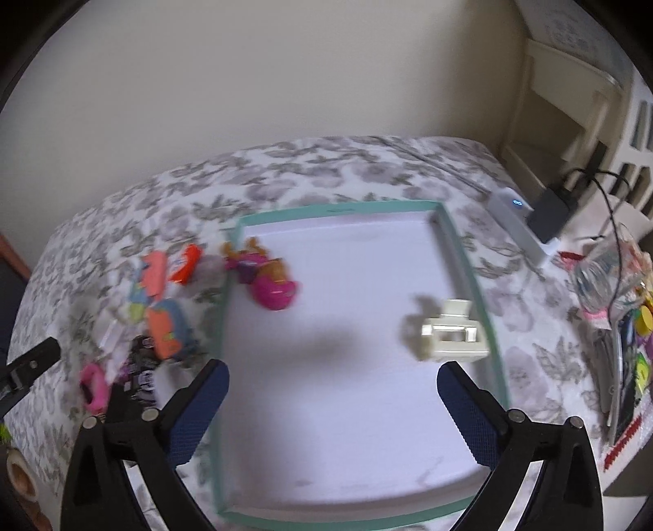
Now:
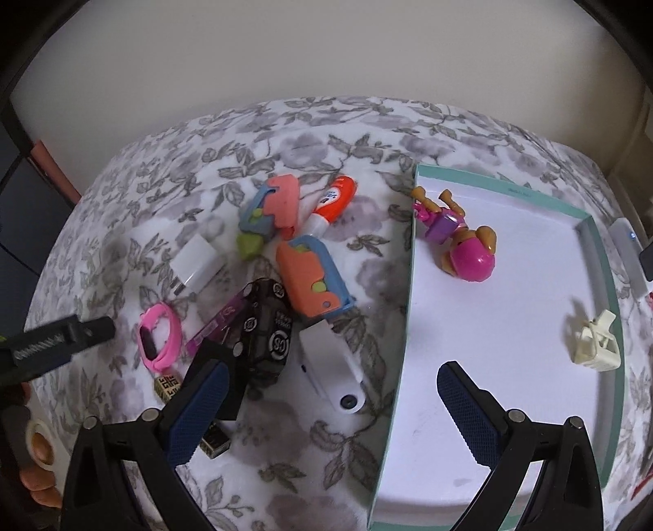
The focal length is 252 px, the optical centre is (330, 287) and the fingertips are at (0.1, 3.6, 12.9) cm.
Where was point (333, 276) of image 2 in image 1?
[179, 326]
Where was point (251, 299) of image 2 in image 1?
[134, 351]
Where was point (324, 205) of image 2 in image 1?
[175, 272]
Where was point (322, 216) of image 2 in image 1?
[174, 282]
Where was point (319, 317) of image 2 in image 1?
[170, 358]
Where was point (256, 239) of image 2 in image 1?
[139, 306]
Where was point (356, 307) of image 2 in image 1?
[199, 346]
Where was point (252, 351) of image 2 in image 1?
[134, 386]
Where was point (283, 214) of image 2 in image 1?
[153, 284]
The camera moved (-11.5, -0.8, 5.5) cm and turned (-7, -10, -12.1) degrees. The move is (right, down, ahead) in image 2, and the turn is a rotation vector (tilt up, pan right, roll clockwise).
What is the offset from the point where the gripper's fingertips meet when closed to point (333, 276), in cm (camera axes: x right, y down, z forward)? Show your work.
Match in image 1: (179, 326)
Lens distortion: too large to triangulate
Depth by eye ≈ 18.4 cm
Right of the camera = (x - centre x) × depth / focal length = (333 - 330) × 18.4 / 252 = 0.2 cm
Down from the camera = (y - centre y) × depth / focal length = (276 - 287) × 18.4 / 252 = -0.8 cm
From the fingertips = (right, down, depth) - fingertips = (0.2, -0.8, 18.4) - (0.1, 3.6, 12.9) = (0.1, -4.4, 5.5) cm
Between the fingers? no
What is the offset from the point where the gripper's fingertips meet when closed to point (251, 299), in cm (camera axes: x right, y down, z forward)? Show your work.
Match in image 1: (134, 351)
Lens distortion: too large to triangulate
Depth by eye ≈ 17.2 cm
Right of the camera ≈ -5.6 cm
Down from the camera ≈ 0.8 cm
From the fingertips = (right, down, depth) - fingertips = (-5.6, 0.8, 17.2) - (0.1, 3.6, 12.9) = (-5.7, -2.8, 4.3) cm
Between the fingers? no
